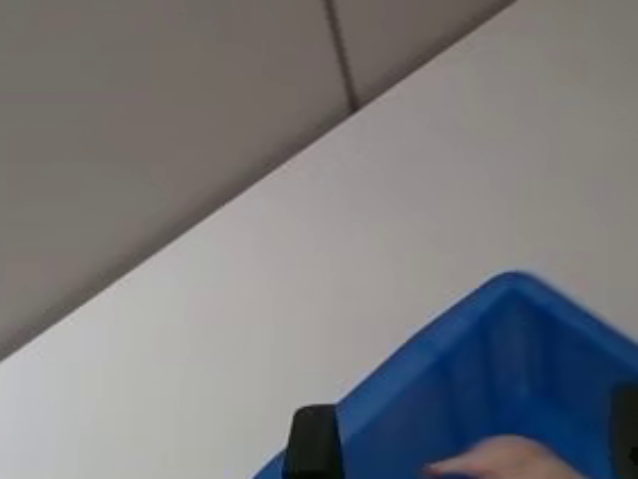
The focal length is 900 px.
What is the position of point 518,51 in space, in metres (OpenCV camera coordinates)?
(0.131, -0.124, 0.570)

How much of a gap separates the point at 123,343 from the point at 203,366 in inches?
1.76

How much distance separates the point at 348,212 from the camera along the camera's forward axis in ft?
1.632

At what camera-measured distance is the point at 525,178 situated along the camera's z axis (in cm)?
49.2

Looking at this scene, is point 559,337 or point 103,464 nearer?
point 559,337

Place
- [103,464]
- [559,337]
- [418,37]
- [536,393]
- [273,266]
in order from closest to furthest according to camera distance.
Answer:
[559,337] < [536,393] < [103,464] < [273,266] < [418,37]

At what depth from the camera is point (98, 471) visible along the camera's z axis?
419 mm

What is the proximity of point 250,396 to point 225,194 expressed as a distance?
0.509ft

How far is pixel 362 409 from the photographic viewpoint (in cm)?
32.7

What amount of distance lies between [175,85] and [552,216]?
0.214 meters

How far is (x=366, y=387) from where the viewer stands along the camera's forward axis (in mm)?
331

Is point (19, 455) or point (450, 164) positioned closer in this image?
point (19, 455)

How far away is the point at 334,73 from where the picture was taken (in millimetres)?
562

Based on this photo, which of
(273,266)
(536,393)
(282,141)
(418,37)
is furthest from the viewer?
(418,37)

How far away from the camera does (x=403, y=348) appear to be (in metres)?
0.338

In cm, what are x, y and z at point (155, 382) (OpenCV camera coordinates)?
(-7.5, 6.5, 44.4)

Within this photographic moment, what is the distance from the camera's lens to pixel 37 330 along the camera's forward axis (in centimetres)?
50.2

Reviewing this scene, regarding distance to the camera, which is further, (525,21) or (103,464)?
(525,21)

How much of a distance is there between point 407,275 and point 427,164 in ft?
0.268

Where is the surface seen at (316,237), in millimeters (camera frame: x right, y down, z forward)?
(0, -2, 490)

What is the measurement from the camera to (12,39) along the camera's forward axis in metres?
0.419

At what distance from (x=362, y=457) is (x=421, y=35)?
345 millimetres

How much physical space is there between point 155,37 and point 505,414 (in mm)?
255
